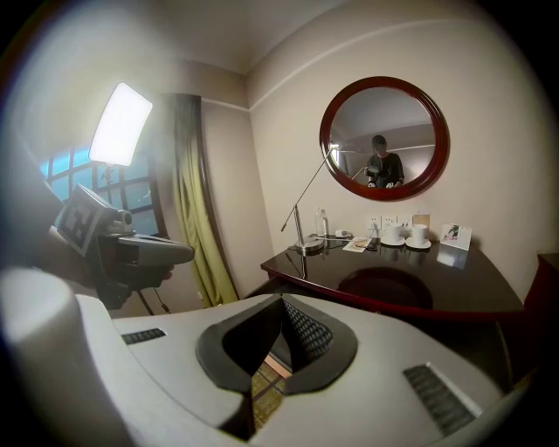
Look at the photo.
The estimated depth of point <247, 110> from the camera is 123.8 cm.
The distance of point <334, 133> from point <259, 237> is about 116.1 cm.
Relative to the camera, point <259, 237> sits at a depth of 141.8 cm.
